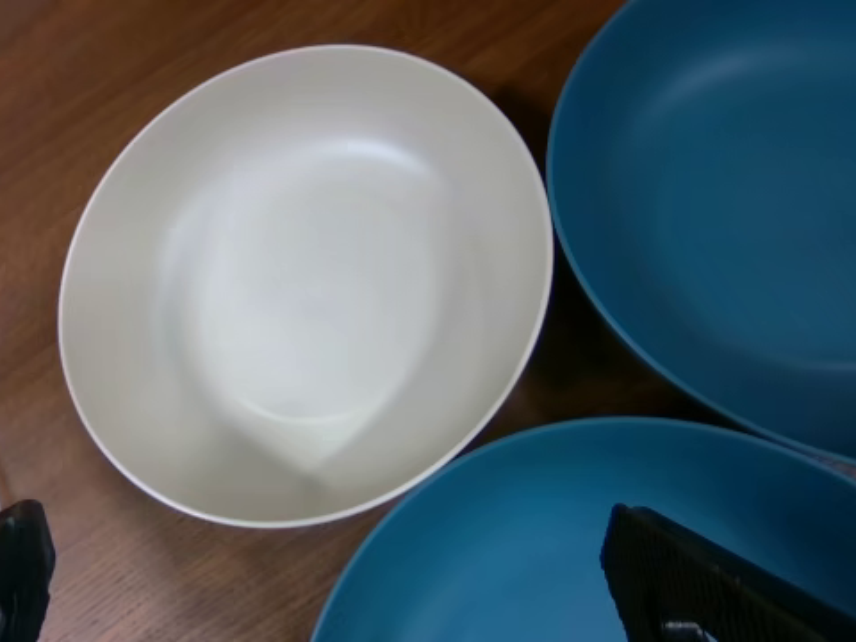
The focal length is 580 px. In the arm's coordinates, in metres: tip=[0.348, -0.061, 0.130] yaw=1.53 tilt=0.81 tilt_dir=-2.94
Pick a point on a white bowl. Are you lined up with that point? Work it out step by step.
White bowl: pixel (309, 261)
Spot straight below the gripper: (422, 531)
Offset right in the picture ≈ -0.054 m
Offset up in the picture ≈ 0.121 m
Picture right, in the arm's axes = (cos(yaw), sin(yaw)) = (cos(1.53), sin(1.53)) = (0.041, 0.999)
Picture up, in the arm's axes = (-sin(yaw), cos(yaw)) = (-0.999, 0.041)
Move = offset right * picture right + offset up * picture up = -0.054 * (0.041, 0.999) + 0.121 * (-0.999, 0.041) = (-0.123, -0.049) m
Goal = tip + move = (0.348, -0.061) + (-0.123, -0.049) = (0.225, -0.110) m
Distance to move = sqrt((-0.123)^2 + (-0.049)^2) = 0.132 m
Lined up (within 0.02 m)? 0.132 >= 0.02, so no
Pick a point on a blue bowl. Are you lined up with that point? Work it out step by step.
Blue bowl: pixel (733, 159)
Spot straight below the gripper: (422, 531)
Offset right in the picture ≈ 0.133 m
Offset up in the picture ≈ 0.148 m
Picture right, in the arm's axes = (cos(yaw), sin(yaw)) = (cos(1.53), sin(1.53)) = (0.041, 0.999)
Picture up, in the arm's axes = (-sin(yaw), cos(yaw)) = (-0.999, 0.041)
Move = offset right * picture right + offset up * picture up = 0.133 * (0.041, 0.999) + 0.148 * (-0.999, 0.041) = (-0.142, 0.139) m
Goal = tip + move = (0.348, -0.061) + (-0.142, 0.139) = (0.206, 0.078) m
Distance to move = sqrt((-0.142)^2 + 0.139^2) = 0.199 m
Lined up (within 0.02 m)? 0.199 >= 0.02, so no
